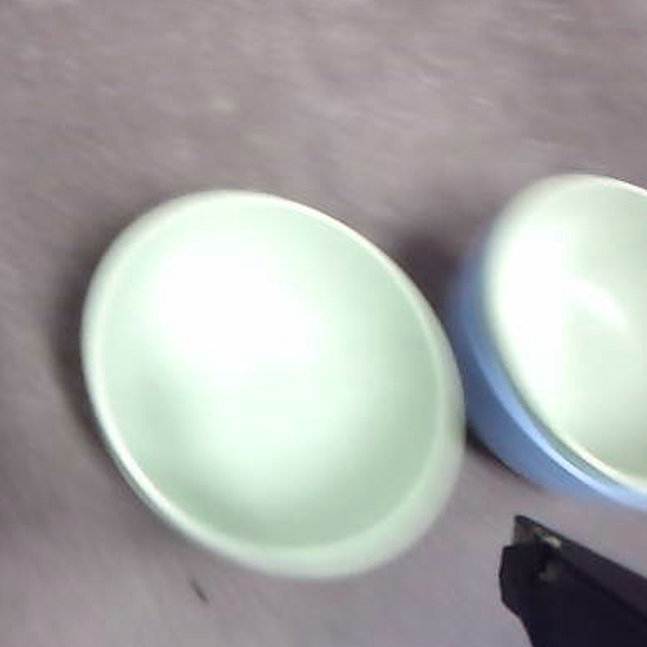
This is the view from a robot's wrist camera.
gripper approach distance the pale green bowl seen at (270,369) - 7.3 in
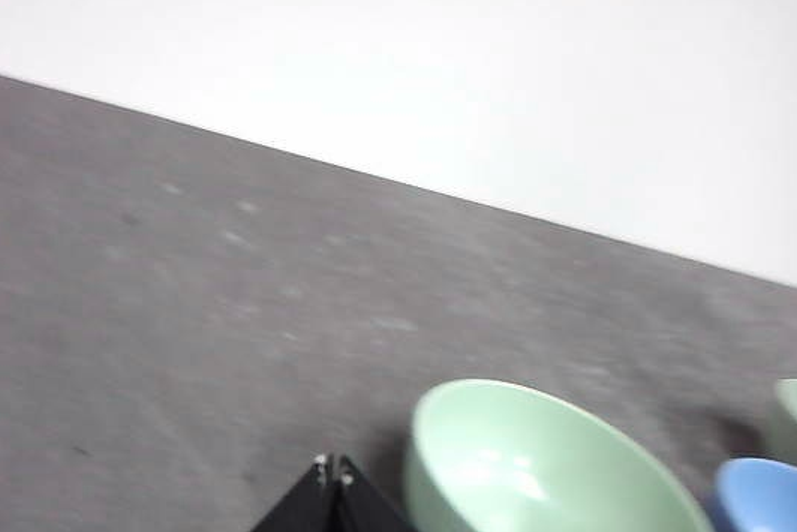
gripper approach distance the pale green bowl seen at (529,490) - 7.3 in
